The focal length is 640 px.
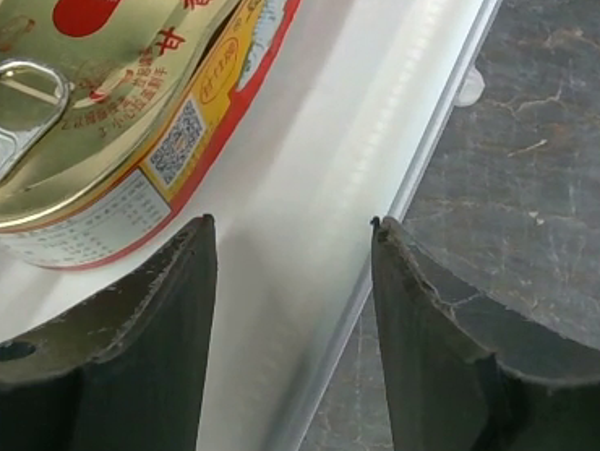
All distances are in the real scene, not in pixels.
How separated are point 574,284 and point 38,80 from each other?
421 millimetres

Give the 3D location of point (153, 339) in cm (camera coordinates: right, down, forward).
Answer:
(-1.9, 1.5, 8.4)

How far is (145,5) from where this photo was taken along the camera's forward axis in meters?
0.138

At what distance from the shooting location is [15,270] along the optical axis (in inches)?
6.37

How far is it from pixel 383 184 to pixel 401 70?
3.4cm

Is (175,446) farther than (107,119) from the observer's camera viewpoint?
No

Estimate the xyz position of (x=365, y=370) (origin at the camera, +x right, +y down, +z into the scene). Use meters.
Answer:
(0.046, 0.100, 0.450)

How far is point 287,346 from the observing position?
15.1 centimetres

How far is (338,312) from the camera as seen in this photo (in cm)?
15.2

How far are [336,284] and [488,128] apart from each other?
1.243ft

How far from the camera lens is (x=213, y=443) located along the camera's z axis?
0.481 feet

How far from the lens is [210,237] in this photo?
13.4 centimetres

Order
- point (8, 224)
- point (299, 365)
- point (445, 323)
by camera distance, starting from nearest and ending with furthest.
point (445, 323)
point (8, 224)
point (299, 365)

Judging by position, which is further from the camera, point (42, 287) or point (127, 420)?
point (42, 287)

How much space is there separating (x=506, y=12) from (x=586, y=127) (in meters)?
0.118

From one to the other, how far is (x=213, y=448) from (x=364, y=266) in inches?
2.11

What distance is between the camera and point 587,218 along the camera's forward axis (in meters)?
0.472

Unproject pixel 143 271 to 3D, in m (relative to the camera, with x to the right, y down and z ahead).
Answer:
(-0.027, 0.008, 0.109)

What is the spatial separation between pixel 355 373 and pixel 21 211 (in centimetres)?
35.5

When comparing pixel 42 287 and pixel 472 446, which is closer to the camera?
pixel 472 446

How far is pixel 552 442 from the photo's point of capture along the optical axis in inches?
2.03

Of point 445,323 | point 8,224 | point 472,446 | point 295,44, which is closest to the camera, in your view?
point 472,446

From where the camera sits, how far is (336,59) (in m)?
0.173
